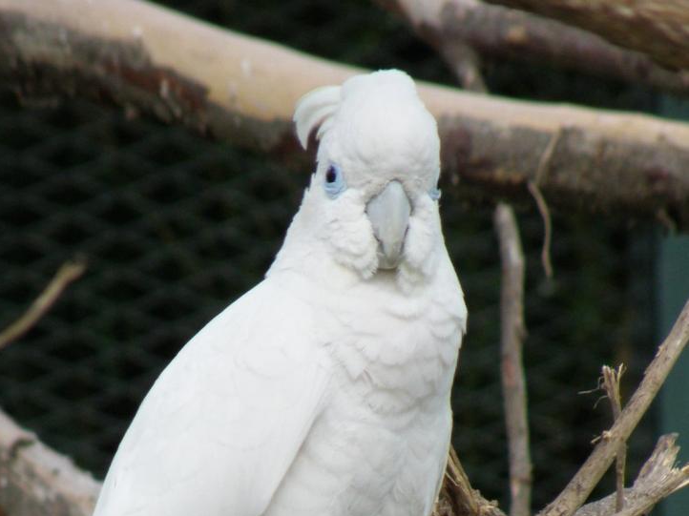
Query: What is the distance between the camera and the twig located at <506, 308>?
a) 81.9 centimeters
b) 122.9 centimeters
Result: a)
